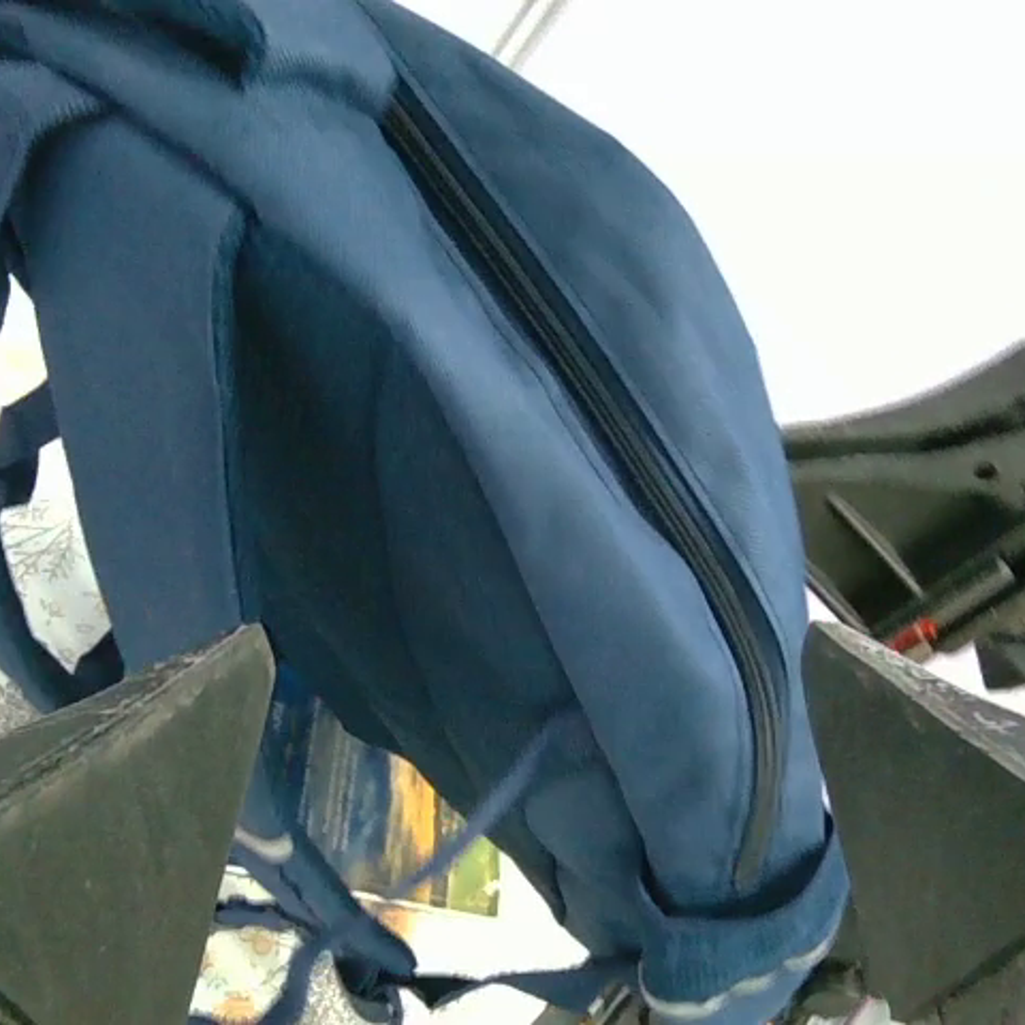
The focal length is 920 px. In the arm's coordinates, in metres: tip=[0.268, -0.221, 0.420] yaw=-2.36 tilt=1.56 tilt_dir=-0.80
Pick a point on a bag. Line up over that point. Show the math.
Bag: at (199, 186)
Spot straight below the gripper: below the picture
Gap right in the picture ~ -0.070 m
Gap up in the picture ~ 0.090 m
Picture right, in the arm's axes = (cos(yaw), sin(yaw)) = (cos(-2.36), sin(-2.36)) = (-0.710, -0.704)
Picture up, in the arm's axes = (-sin(yaw), cos(yaw)) = (0.704, -0.710)
Move = gap right * picture right + gap up * picture up = -0.070 * (-0.710, -0.704) + 0.090 * (0.704, -0.710) = (0.113, -0.015) m
Target = tip + move = (0.268, -0.221) + (0.113, -0.015) = (0.381, -0.236) m
Length of the move = sqrt(0.113**2 + (-0.015)**2) = 0.114 m
Lined up before the move (within 0.02 m)? 0.114 >= 0.02, so no
